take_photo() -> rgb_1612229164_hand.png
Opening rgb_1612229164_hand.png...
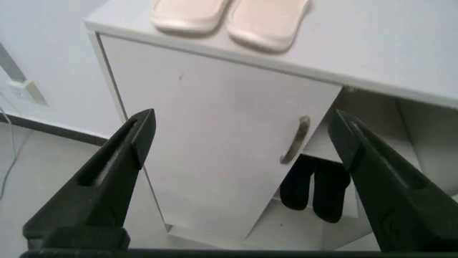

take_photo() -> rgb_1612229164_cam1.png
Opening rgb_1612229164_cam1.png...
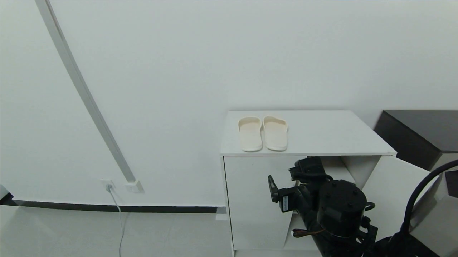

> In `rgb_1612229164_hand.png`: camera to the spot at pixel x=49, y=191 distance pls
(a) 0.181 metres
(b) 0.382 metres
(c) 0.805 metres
c
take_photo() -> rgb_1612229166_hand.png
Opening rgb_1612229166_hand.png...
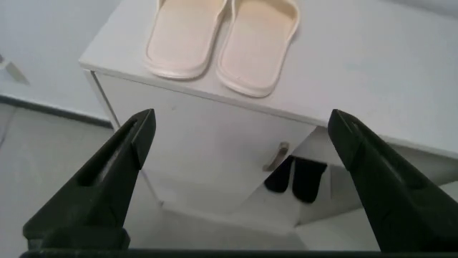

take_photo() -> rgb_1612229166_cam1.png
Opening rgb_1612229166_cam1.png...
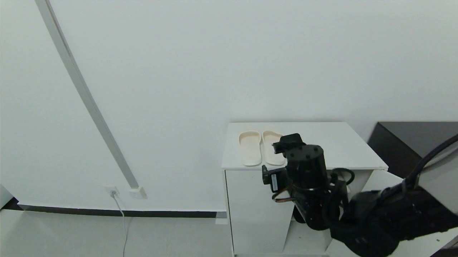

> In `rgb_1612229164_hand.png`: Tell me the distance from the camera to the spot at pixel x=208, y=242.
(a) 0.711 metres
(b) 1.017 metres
a
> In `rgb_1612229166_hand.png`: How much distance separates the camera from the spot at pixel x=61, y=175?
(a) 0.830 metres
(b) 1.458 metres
a
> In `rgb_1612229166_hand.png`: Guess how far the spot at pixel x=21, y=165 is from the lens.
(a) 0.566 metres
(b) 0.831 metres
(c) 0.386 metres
b
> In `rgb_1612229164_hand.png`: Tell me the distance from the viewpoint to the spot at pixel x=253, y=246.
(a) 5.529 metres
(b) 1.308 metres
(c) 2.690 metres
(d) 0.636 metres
d
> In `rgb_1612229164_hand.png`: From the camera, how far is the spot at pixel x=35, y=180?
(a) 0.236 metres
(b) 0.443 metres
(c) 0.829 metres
c
